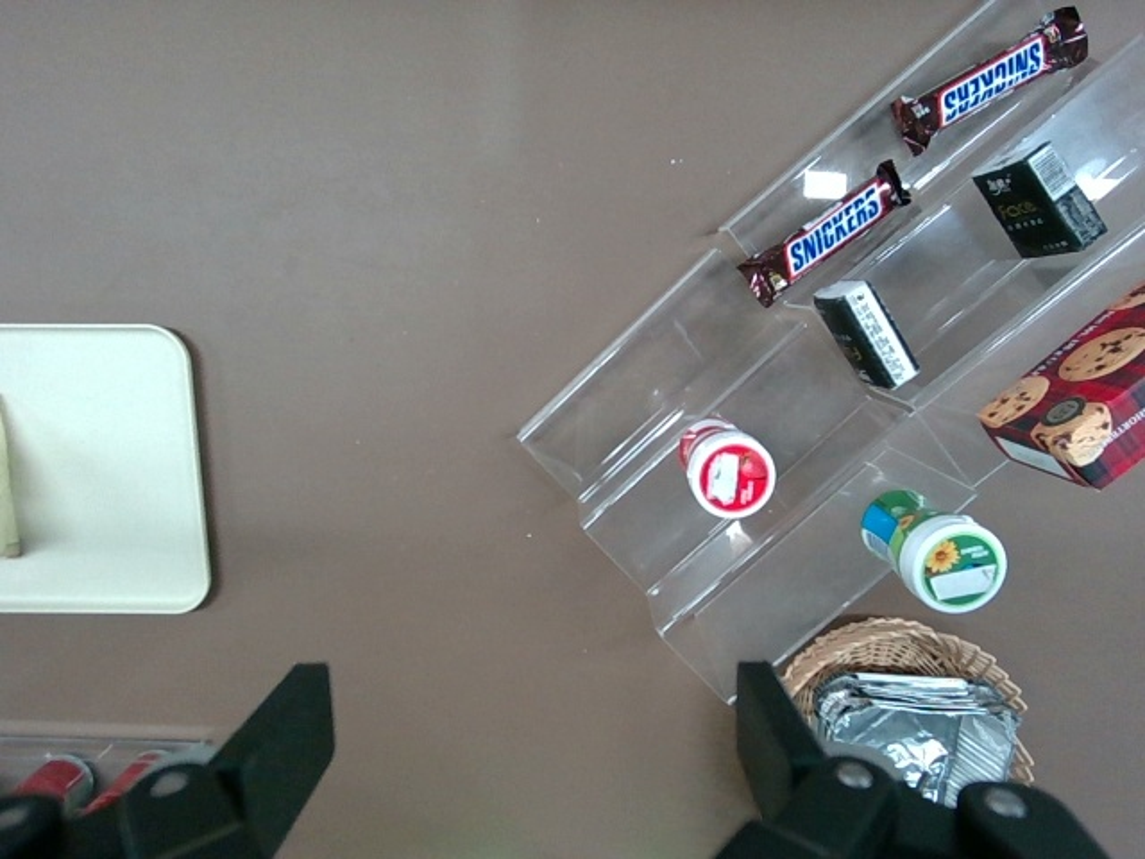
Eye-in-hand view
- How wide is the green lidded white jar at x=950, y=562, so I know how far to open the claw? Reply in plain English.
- Looks like 4.7 centimeters.
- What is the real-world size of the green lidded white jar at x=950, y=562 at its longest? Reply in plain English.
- Around 8.0 centimeters, longest side.
